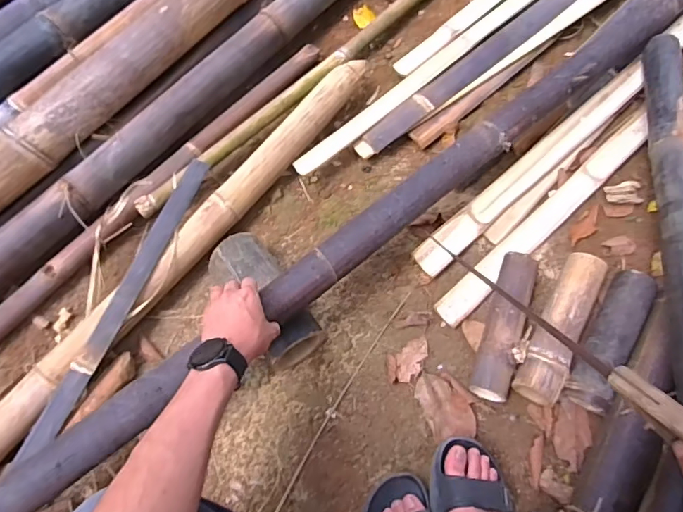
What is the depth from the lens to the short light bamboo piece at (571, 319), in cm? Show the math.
Edges: (589, 253), (531, 402)
Physical size across the view ≈ 25.7 cm
Size in the image = √((589 - 531)² + (402 - 253)²) = 160 px
Focal length ≈ 480 px
Depth = focal length · physical size / size in the image = 480 · 25.7 / 160 = 77.1 cm
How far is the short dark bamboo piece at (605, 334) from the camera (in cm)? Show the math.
Edges: (640, 272), (581, 407)
Physical size across the view ≈ 23.0 cm
Size in the image = √((640 - 581)² + (407 - 272)²) = 147 px
Depth = focal length · physical size / size in the image = 480 · 23.0 / 147 = 75.1 cm
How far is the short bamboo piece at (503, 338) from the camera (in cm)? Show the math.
Edges: (520, 254), (486, 401)
Physical size across the view ≈ 24.5 cm
Size in the image = √((520 - 486)² + (401 - 254)²) = 151 px
Depth = focal length · physical size / size in the image = 480 · 24.5 / 151 = 77.9 cm
